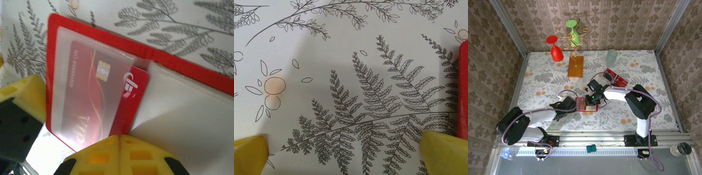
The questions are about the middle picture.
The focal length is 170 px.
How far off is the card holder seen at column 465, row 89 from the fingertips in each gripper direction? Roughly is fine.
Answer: 7cm right, then 3cm up, then 1cm forward
